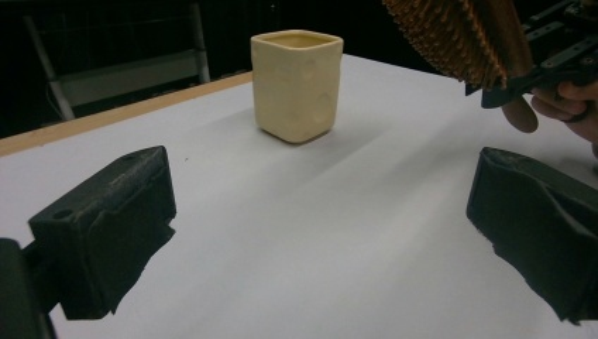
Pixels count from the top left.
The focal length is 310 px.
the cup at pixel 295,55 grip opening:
9.9cm.
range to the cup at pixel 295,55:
29.8cm.
